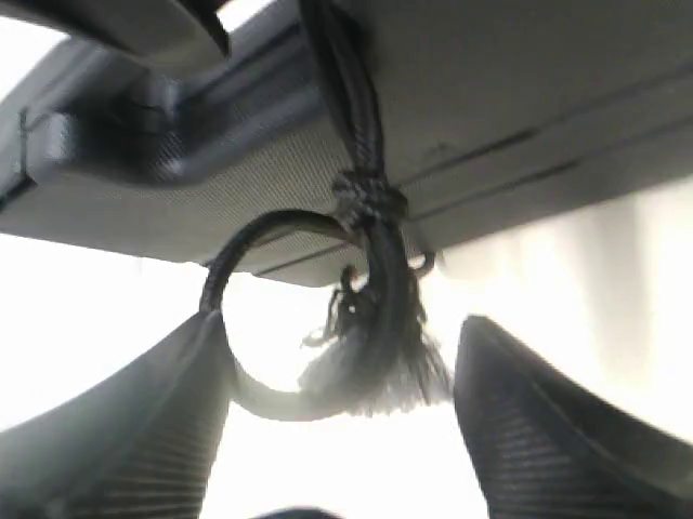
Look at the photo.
The point at [643, 492] — depth? Give it in centimeters. Just the number. 5.5
Distance from camera to the point at [511, 87] minus distance to the point at [496, 420]: what is it? Give it in centimeters. Just the number. 6.2
What's the difference between how far the point at [34, 283] is and how far the point at [244, 37] is from the camera? Give it in centimeters. Just the number. 32.9
What's the z-distance of the point at [534, 66] from the camera? Give it in centimeters. Just the number. 14.9
What distance separates the point at [271, 324] from the camera? Give it in centimeters. Just the number. 43.0
how far away is the point at [34, 283] from the point at [511, 87]
Give it in centimeters. Just the number. 48.7
What's the 3D distance the point at [534, 66] to the point at [271, 324]? Give it in centimeters. Just the number. 32.5
